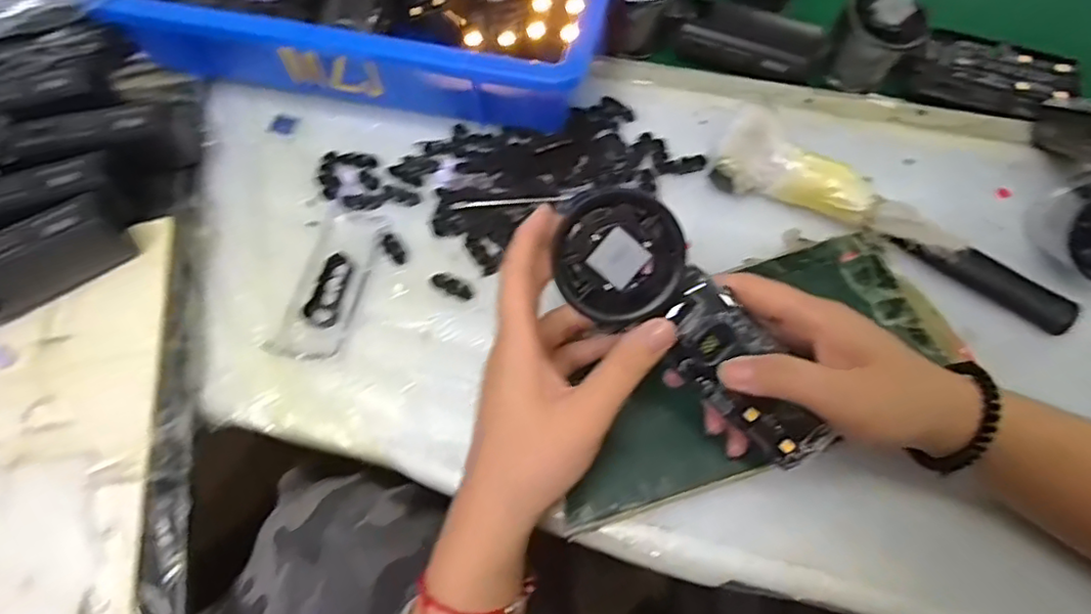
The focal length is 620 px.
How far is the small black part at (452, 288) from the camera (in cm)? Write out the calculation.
Edges: (431, 276), (472, 296)
True size ≈ 2.9 cm
Apparent size = √((472 - 431)² + (296 - 276)²) = 46 px
Depth = focal length · true size / apparent size = 620 · 2.9 / 46 = 39.1 cm
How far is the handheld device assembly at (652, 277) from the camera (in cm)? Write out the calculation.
Edges: (573, 196), (795, 466)
True size ≈ 15.9 cm
Apparent size = √((795 - 573)² + (466 - 196)²) = 350 px
Depth = focal length · true size / apparent size = 620 · 15.9 / 350 = 28.2 cm
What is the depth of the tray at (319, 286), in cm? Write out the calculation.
Edges: (369, 212), (296, 358)
True size ≈ 10.5 cm
Apparent size = √((369 - 296)² + (358 - 212)²) = 163 px
Depth = focal length · true size / apparent size = 620 · 10.5 / 163 = 39.9 cm
